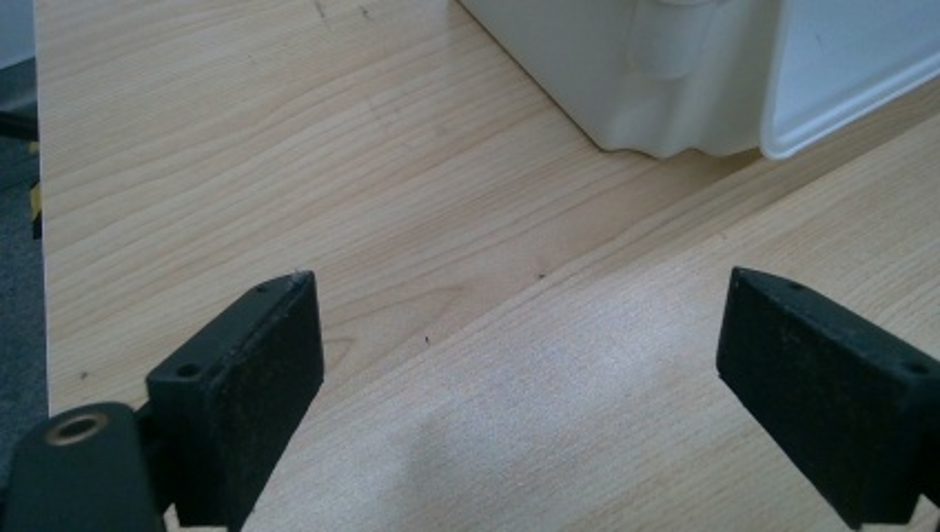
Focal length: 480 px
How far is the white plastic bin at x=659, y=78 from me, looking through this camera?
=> approx. 14.8 cm
